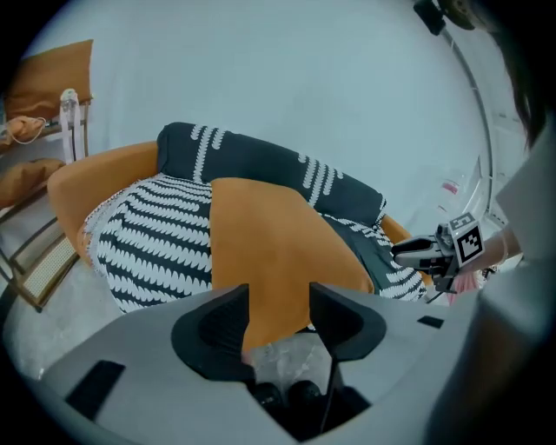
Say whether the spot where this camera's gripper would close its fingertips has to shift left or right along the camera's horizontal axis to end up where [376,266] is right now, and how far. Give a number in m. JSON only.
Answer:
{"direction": "right", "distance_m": 0.440}

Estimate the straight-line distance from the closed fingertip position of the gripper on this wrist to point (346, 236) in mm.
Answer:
656

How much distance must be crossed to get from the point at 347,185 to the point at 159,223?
949 millimetres

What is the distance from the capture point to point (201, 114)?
0.528 metres

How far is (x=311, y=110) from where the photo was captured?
573mm

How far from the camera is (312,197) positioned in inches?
29.92

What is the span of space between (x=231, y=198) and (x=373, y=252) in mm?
734

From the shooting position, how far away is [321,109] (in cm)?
57.1

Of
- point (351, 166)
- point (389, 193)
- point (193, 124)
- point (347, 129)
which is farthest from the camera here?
point (389, 193)

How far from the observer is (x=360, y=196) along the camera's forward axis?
836 mm

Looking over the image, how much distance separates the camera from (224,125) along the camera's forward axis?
0.584 meters

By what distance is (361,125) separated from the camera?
62.2 cm

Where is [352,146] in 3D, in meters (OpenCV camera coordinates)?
(0.444, -0.465, 0.695)

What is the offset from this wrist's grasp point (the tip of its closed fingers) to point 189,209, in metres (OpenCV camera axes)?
(-0.317, -0.092, 0.285)

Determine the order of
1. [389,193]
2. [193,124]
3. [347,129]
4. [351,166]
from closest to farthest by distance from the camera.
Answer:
1. [193,124]
2. [347,129]
3. [351,166]
4. [389,193]

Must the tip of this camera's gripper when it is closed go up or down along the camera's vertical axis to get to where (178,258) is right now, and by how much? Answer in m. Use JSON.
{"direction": "down", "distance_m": 0.036}

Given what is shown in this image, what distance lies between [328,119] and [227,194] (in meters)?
0.687

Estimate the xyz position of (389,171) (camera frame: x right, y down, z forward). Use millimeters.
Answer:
(830, -378, 801)

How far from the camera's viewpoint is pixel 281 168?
0.681 metres

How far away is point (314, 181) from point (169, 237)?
715 mm

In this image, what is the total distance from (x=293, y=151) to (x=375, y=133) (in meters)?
0.576

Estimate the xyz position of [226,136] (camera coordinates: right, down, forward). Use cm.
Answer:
(-28.2, -43.6, 58.4)

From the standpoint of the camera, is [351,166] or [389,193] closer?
[351,166]

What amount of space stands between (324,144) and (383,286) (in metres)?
0.783

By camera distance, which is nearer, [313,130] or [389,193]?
[313,130]

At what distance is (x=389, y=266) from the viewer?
1.796 feet

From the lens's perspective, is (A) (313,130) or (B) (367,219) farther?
(B) (367,219)
